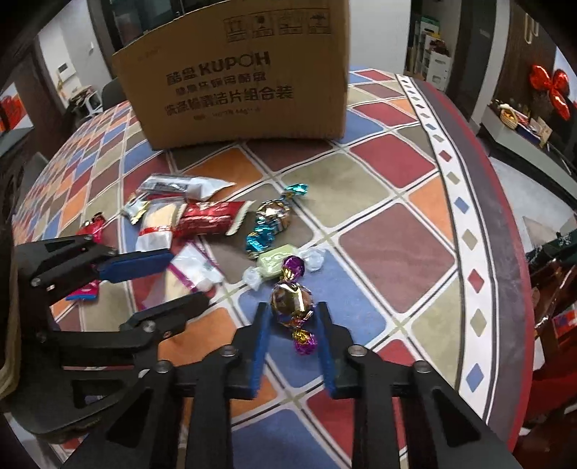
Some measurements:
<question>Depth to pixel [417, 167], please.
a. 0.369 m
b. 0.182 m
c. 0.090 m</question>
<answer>b</answer>
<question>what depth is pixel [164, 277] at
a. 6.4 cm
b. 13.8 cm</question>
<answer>b</answer>
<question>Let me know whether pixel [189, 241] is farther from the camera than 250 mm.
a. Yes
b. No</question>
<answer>b</answer>
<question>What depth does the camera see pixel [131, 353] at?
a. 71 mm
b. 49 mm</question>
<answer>a</answer>
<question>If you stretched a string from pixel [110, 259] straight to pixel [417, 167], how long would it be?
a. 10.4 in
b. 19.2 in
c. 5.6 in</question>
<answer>a</answer>
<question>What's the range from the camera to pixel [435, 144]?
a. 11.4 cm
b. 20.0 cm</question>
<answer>b</answer>
